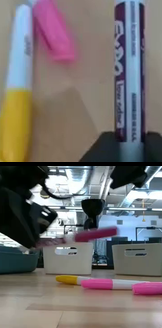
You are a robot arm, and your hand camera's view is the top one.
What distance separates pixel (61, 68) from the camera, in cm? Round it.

18 centimeters

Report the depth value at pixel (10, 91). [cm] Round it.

16 centimeters

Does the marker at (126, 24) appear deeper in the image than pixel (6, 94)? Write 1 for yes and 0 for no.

0

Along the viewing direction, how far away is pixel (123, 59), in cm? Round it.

11 centimeters

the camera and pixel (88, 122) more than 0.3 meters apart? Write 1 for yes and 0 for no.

0

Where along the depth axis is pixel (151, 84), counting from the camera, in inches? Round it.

7 inches

